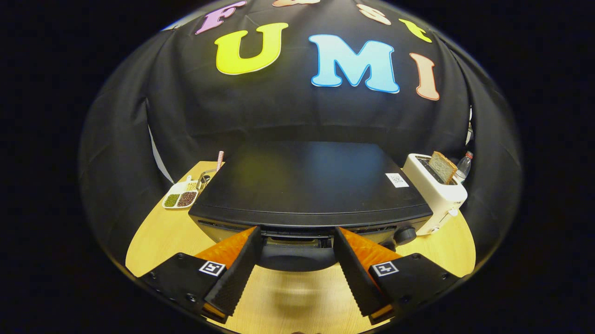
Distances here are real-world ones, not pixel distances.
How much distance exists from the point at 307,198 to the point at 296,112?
42.7cm

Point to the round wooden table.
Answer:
[154, 231]

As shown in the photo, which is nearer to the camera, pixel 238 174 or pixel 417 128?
pixel 238 174

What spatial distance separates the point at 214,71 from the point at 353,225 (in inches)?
26.43

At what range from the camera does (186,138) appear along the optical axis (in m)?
0.510

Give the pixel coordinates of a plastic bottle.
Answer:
[463,167]

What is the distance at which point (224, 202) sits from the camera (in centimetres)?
15.4

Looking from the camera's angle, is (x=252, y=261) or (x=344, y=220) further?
(x=344, y=220)

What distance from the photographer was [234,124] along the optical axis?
1.654 ft

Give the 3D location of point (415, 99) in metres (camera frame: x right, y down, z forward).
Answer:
(0.494, -0.351, 0.430)

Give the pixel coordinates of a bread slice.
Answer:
(442,167)

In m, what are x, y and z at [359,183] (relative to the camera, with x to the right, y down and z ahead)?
(0.077, 0.020, 0.188)

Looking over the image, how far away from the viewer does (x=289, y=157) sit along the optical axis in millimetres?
245

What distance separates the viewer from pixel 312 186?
0.183 meters

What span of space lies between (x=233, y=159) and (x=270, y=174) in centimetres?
8.8

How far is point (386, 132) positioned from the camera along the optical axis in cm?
52.9

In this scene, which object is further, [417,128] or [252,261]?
[417,128]

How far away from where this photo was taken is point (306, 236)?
136mm

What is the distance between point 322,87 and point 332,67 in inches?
4.13

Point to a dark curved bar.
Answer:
(298, 259)

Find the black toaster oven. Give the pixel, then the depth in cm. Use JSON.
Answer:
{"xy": [307, 181], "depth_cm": 19.1}

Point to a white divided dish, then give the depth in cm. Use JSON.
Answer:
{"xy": [180, 197], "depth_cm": 34.7}

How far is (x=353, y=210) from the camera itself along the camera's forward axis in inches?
5.81
